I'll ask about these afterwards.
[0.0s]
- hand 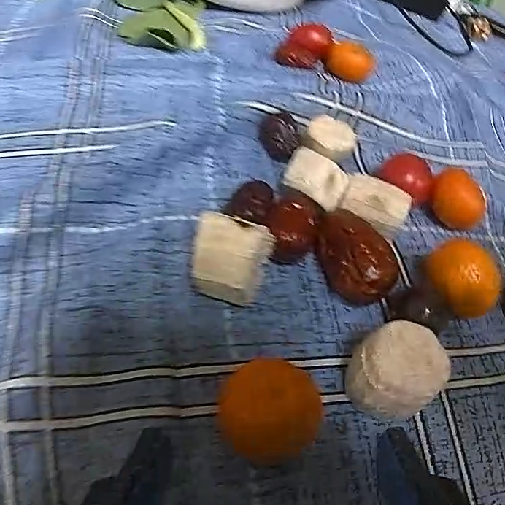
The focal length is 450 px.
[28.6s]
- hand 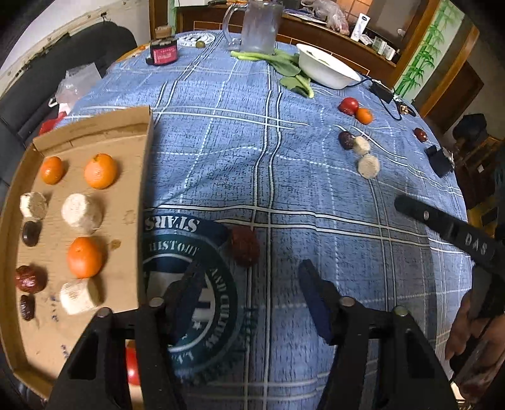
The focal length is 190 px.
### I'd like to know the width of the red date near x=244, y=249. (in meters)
0.024 m

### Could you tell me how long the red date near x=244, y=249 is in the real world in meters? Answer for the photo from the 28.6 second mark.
0.033 m

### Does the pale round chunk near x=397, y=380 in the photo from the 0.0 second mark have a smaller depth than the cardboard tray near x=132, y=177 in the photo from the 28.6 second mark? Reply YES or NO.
YES

